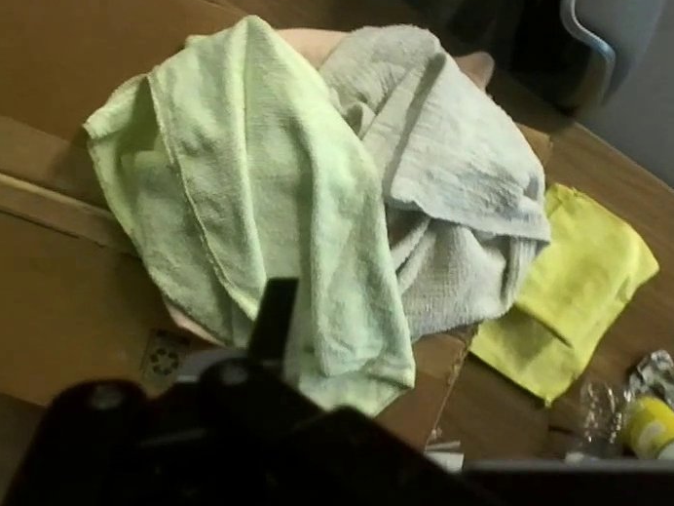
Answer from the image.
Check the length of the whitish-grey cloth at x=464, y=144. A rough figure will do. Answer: 24 cm
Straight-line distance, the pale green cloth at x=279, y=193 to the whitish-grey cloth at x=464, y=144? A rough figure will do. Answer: 13 cm
